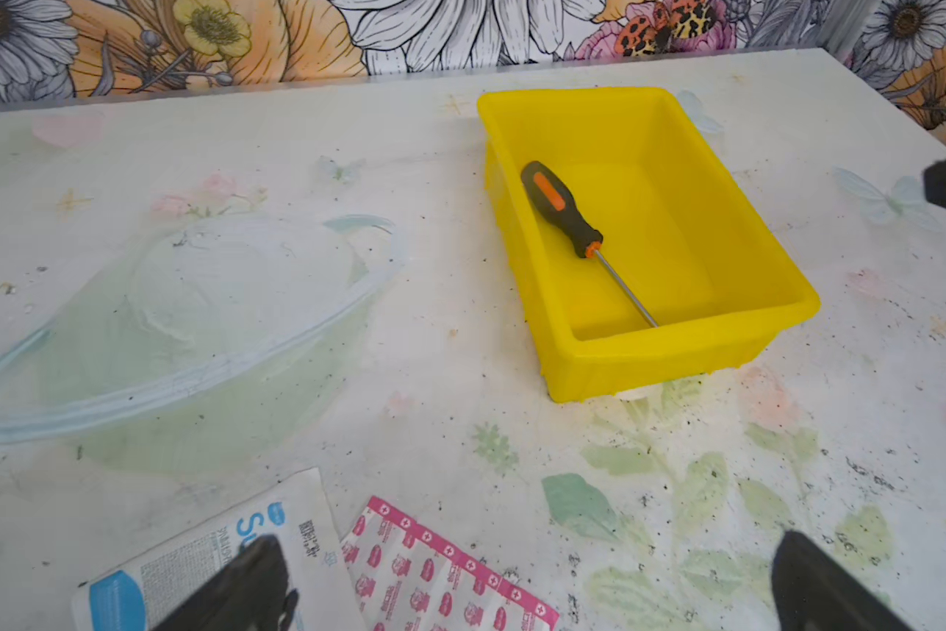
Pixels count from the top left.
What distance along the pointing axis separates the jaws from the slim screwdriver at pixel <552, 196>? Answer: That'd be 34.5 centimeters.
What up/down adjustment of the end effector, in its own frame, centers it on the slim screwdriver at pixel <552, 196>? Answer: The gripper should go 3.8 centimeters down.
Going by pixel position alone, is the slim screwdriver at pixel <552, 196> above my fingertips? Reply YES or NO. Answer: YES.
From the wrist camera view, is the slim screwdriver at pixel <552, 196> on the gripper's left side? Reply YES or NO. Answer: NO
